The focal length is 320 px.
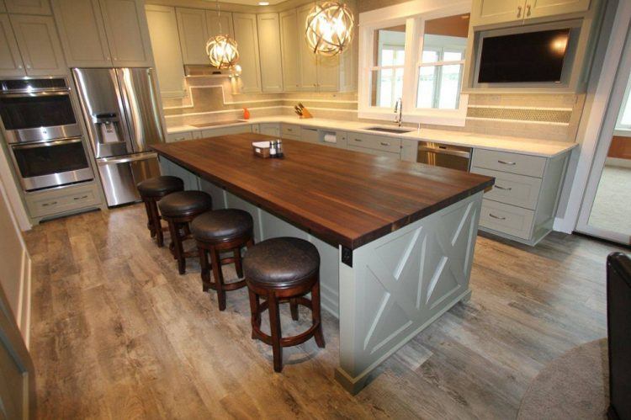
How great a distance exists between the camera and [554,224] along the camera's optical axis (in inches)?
128

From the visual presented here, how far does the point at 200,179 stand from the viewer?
336cm

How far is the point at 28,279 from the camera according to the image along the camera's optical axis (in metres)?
2.64

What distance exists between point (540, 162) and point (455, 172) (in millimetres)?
1158

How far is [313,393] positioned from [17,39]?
4.46 m

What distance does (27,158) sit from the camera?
3662 millimetres

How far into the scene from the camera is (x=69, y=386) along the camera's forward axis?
1.74 meters

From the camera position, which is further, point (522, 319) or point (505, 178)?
point (505, 178)

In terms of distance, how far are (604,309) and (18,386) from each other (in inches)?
135

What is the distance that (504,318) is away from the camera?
211cm

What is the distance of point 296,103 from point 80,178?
3.71 metres

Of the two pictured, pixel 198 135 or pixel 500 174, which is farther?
pixel 198 135

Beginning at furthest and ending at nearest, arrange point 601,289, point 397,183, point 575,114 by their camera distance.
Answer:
point 575,114, point 601,289, point 397,183

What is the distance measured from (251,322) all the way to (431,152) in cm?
253

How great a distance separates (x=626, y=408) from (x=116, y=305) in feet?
8.91

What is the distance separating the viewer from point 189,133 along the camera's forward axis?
4883mm

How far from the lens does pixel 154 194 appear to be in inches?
116

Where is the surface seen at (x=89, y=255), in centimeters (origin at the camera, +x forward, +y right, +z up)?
(310, -217, -44)

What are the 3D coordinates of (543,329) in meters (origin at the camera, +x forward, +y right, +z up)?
(2.01, 1.42, -0.74)

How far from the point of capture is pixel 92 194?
4.15 metres

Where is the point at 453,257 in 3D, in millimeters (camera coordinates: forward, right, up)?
(1980, 843, -289)

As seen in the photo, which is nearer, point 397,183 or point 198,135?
point 397,183

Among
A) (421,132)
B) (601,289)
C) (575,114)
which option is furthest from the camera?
(421,132)
